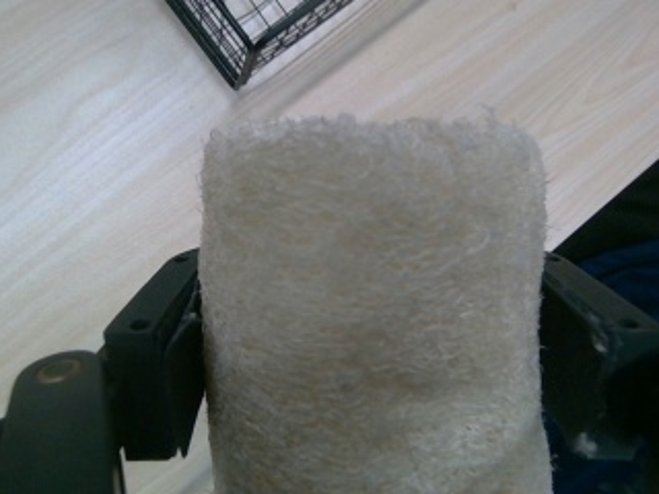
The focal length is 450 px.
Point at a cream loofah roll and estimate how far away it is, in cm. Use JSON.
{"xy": [371, 235], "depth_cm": 6.2}
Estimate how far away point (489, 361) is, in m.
0.066
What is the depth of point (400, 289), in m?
0.063
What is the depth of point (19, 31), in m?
0.213
